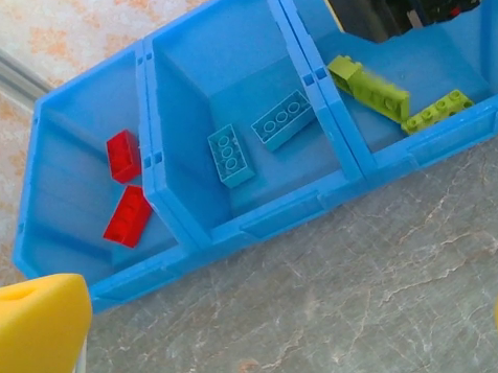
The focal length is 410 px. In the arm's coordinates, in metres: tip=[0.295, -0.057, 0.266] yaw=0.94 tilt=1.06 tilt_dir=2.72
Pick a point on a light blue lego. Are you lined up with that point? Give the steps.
Light blue lego: at (290, 115)
Spot straight below the gripper: (420, 371)
Error right in the image ≈ -0.091 m
Error up in the image ≈ 0.240 m
Image right, in the arm's axes = (cos(yaw), sin(yaw)) = (cos(0.94), sin(0.94)) = (0.590, 0.808)
Image up, in the arm's axes = (-sin(yaw), cos(yaw)) = (-0.808, 0.590)
Move = error right × image right + error up × image up = -0.091 × (0.590, 0.808) + 0.240 × (-0.808, 0.590) = (-0.248, 0.068) m
New position = tip + move = (0.295, -0.057) + (-0.248, 0.068) = (0.047, 0.011) m
Distance to move = √((-0.248)² + 0.068²) = 0.257 m
Lined up (within 0.02 m)? 0.257 ≥ 0.02, so no
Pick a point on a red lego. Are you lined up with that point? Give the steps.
Red lego: at (132, 213)
Spot straight below the gripper: (420, 371)
Error right in the image ≈ -0.277 m
Error up in the image ≈ 0.157 m
Image right, in the arm's axes = (cos(yaw), sin(yaw)) = (cos(0.94), sin(0.94)) = (0.590, 0.808)
Image up, in the arm's axes = (-sin(yaw), cos(yaw)) = (-0.808, 0.590)
Move = error right × image right + error up × image up = -0.277 × (0.590, 0.808) + 0.157 × (-0.808, 0.590) = (-0.290, -0.131) m
New position = tip + move = (0.295, -0.057) + (-0.290, -0.131) = (0.005, -0.188) m
Distance to move = √((-0.290)² + (-0.131)²) = 0.318 m
Lined up (within 0.02 m)? 0.318 ≥ 0.02, so no
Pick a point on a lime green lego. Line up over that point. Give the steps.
Lime green lego: at (455, 101)
Spot straight below the gripper: (420, 371)
Error right in the image ≈ 0.069 m
Error up in the image ≈ 0.210 m
Image right, in the arm's axes = (cos(yaw), sin(yaw)) = (cos(0.94), sin(0.94)) = (0.590, 0.808)
Image up, in the arm's axes = (-sin(yaw), cos(yaw)) = (-0.808, 0.590)
Move = error right × image right + error up × image up = 0.069 × (0.590, 0.808) + 0.210 × (-0.808, 0.590) = (-0.129, 0.180) m
New position = tip + move = (0.295, -0.057) + (-0.129, 0.180) = (0.166, 0.123) m
Distance to move = √((-0.129)² + 0.180²) = 0.221 m
Already lined up (within 0.02 m)? 0.221 ≥ 0.02, so no
